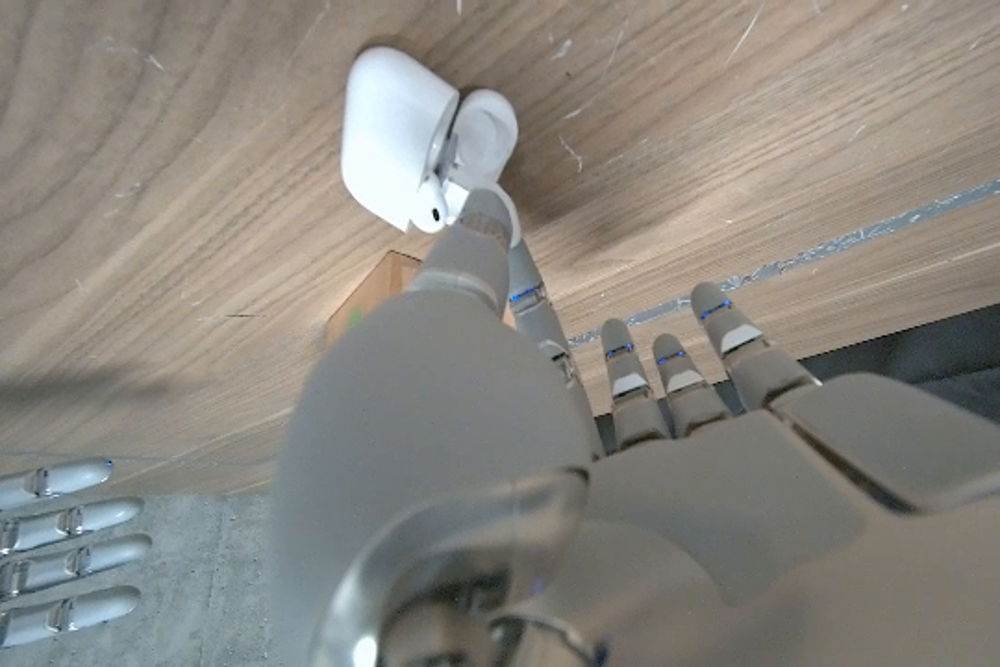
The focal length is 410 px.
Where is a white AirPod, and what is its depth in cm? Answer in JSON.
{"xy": [432, 201], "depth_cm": 14.8}
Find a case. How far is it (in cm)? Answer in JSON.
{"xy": [400, 138], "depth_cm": 13.5}
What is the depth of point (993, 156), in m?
0.218
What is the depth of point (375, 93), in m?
0.127
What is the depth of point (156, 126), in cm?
13.9
